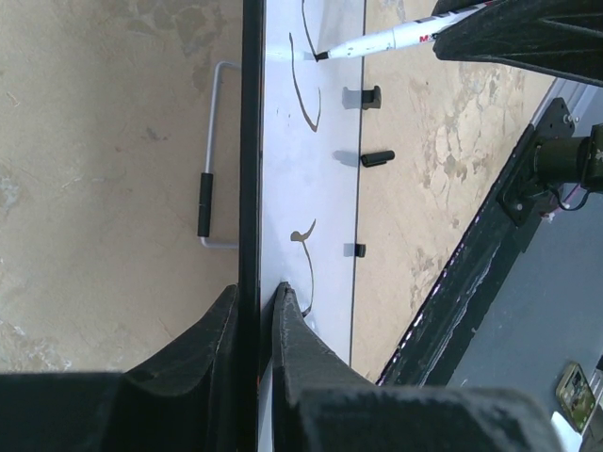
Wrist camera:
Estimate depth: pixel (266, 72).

Its depth is about 11.5 cm.

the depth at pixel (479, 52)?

17.5 cm from the camera.

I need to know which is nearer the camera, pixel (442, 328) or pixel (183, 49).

Pixel (183, 49) is closer to the camera.

